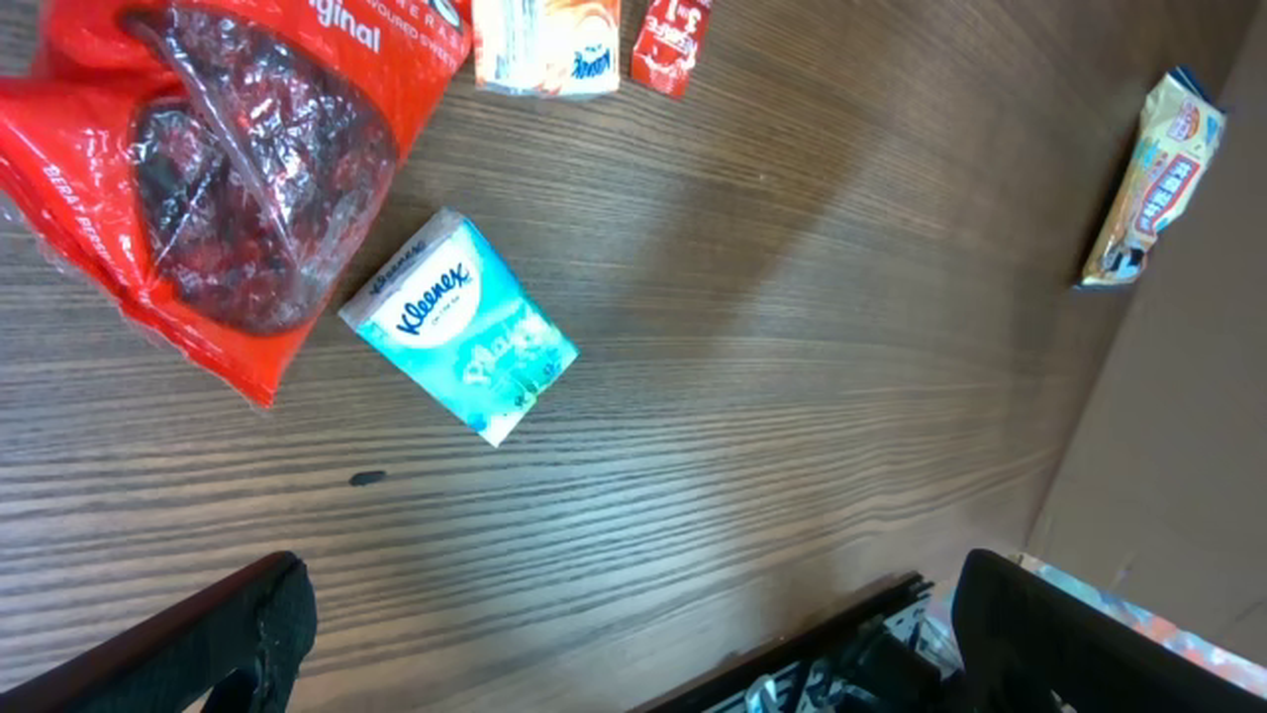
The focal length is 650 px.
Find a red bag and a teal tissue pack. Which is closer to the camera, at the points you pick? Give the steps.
Red bag: pixel (212, 119), depth ≈ 13.7 cm
Teal tissue pack: pixel (446, 315), depth ≈ 21.1 cm
Depths: 13.7 < 21.1
Closer: red bag
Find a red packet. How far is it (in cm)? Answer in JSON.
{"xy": [670, 38], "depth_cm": 25.9}
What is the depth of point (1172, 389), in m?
0.81
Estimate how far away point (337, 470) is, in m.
0.24
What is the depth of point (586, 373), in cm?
30.0
